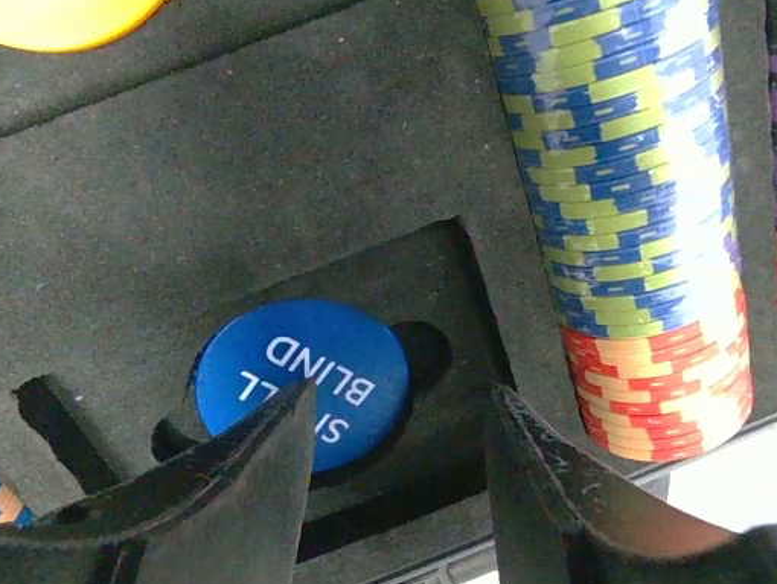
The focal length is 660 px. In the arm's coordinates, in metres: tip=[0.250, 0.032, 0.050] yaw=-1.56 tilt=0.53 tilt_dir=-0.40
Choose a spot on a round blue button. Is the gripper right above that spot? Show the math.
Round blue button: pixel (303, 339)
Spot straight below the gripper: (393, 382)
Error right in the image ≈ -0.020 m
Error up in the image ≈ 0.014 m
Image right, in the arm's axes = (cos(yaw), sin(yaw)) = (cos(-1.56), sin(-1.56)) = (0.011, -1.000)
Image up, in the arm's axes = (-sin(yaw), cos(yaw)) = (1.000, 0.011)
Move = error right × image right + error up × image up = -0.020 × (0.011, -1.000) + 0.014 × (1.000, 0.011) = (0.014, 0.020) m
Target = tip + move = (0.250, 0.032) + (0.014, 0.020) = (0.264, 0.052) m
Distance to move = √(0.014² + 0.020²) = 0.024 m
Lined up (within 0.02 m)? 0.024 ≥ 0.02, so no
